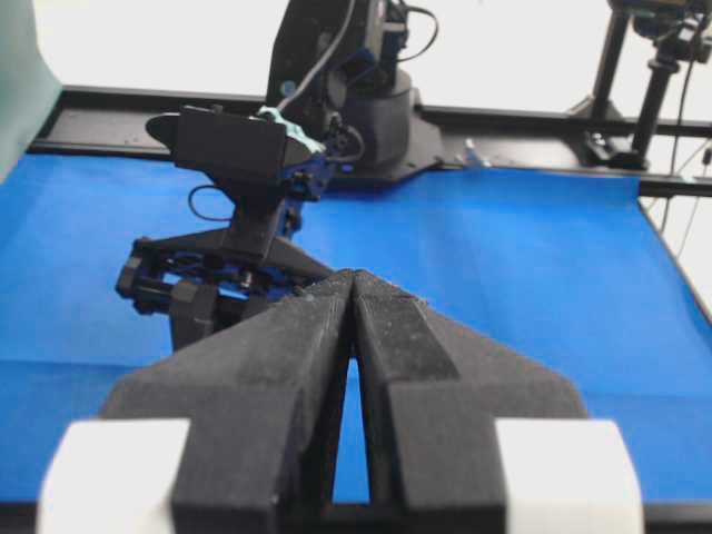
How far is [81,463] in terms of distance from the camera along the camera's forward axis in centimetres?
5.1

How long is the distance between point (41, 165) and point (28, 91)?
0.318ft

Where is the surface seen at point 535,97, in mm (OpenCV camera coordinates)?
(269, -231, 987)

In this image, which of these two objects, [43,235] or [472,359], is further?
[43,235]

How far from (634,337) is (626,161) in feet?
1.055

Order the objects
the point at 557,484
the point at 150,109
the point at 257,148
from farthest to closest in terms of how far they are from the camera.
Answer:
1. the point at 150,109
2. the point at 257,148
3. the point at 557,484

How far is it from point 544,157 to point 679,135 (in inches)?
9.26

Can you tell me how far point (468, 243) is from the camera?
0.645m

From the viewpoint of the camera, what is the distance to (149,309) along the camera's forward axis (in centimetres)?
36.4

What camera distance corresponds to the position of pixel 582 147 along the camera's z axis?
831 millimetres

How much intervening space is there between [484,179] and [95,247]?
1.273ft

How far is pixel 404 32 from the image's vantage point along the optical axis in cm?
68.3

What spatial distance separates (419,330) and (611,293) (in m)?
0.566

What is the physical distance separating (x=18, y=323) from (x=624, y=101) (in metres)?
0.739

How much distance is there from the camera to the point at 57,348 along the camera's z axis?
49.3cm

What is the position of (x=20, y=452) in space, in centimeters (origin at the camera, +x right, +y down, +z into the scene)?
(-18.9, 11.1, 41.3)

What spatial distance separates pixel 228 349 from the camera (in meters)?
0.069

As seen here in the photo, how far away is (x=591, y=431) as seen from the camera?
53 mm

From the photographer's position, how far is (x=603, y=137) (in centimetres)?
85.8

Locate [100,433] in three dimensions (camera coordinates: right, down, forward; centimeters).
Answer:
(-1.8, 1.3, 5.3)

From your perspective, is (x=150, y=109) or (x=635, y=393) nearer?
(x=635, y=393)

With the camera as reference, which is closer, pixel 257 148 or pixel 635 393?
pixel 257 148

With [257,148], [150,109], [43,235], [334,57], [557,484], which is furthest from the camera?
[150,109]
